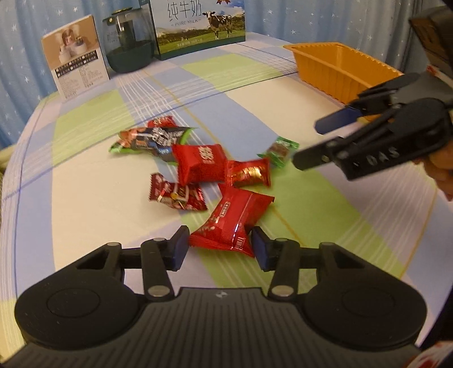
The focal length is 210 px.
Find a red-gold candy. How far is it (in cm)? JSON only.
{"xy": [239, 174], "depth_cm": 19.4}
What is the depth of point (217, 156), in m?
0.205
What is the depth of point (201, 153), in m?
0.194
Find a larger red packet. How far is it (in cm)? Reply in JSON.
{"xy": [239, 210], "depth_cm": 15.6}
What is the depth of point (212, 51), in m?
0.489
